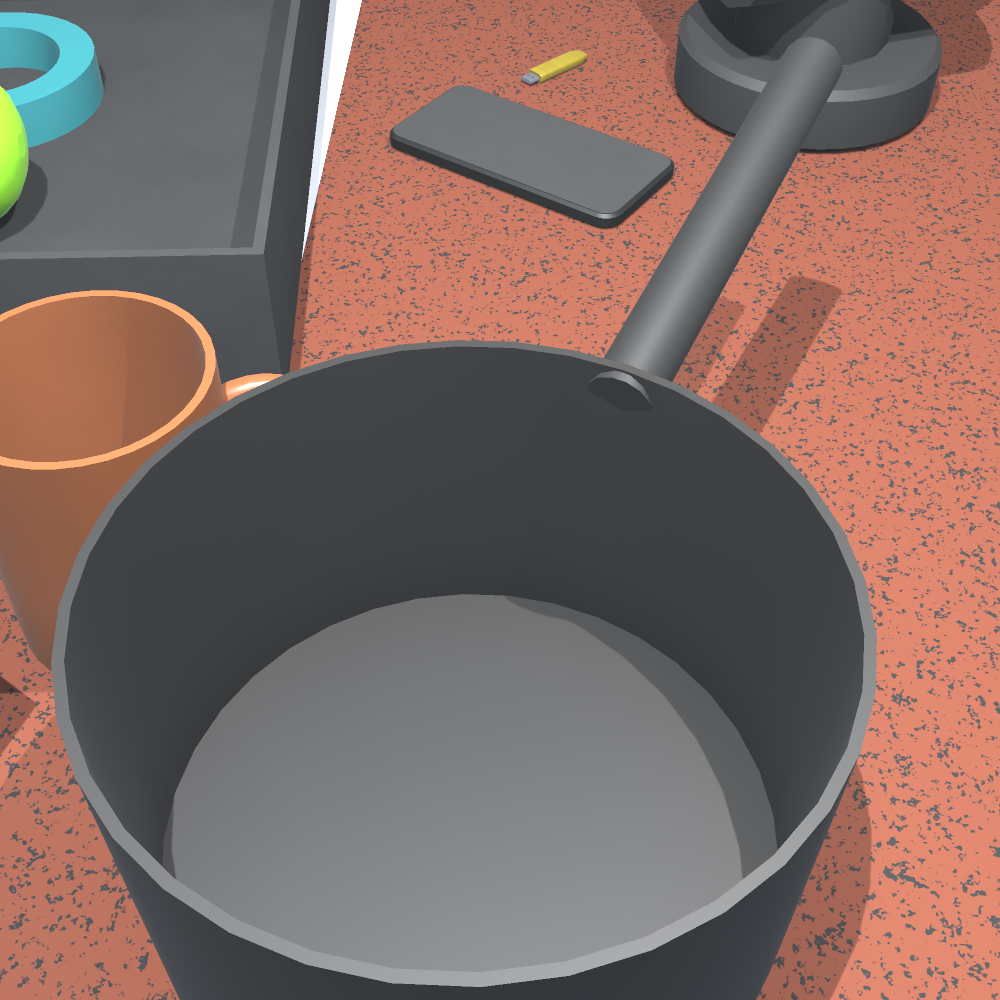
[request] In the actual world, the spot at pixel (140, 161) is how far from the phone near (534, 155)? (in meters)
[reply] 0.202 metres
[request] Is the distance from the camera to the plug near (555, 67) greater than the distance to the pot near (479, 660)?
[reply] yep
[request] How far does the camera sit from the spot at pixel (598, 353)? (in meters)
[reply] 0.571 metres
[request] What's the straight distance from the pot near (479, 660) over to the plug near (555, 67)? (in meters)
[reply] 0.420 metres
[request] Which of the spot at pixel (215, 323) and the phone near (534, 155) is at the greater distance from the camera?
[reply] the phone near (534, 155)
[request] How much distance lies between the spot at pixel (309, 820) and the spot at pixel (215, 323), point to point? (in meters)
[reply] 0.208 metres
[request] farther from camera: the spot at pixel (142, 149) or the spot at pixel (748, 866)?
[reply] the spot at pixel (142, 149)
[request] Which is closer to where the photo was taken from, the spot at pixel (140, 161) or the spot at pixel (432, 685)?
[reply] the spot at pixel (432, 685)
